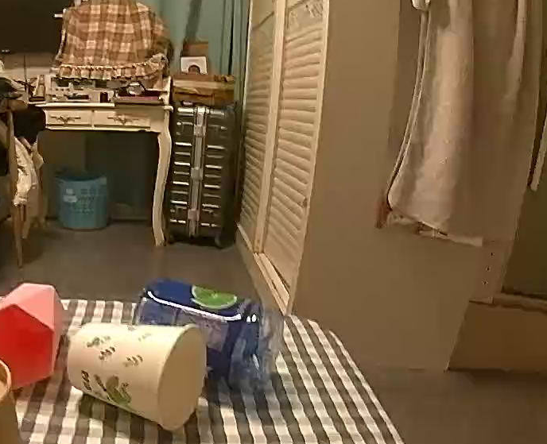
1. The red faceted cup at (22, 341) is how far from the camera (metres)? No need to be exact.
0.30 metres.
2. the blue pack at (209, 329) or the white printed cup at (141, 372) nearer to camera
The white printed cup.
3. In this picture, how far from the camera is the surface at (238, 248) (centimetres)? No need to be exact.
250 centimetres.
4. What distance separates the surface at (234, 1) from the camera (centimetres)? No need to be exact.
259 centimetres.
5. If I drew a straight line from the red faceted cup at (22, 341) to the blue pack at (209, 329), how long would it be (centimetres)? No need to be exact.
14 centimetres.
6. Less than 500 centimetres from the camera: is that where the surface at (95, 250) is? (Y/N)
Y.
